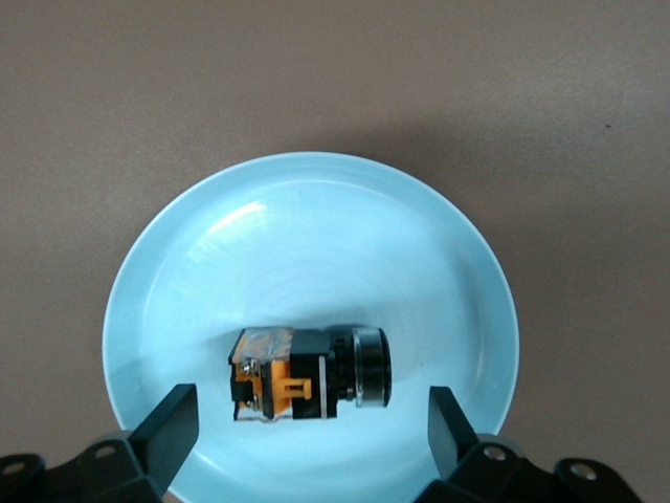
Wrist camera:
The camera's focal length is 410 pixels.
(1) Which vertical direction in the image should the gripper move in to avoid contact with the plate seen at (313, 225)?
Solution: down
(2) Gripper should approach the switch seen at (309, 375). Up or down in the image?
Solution: up
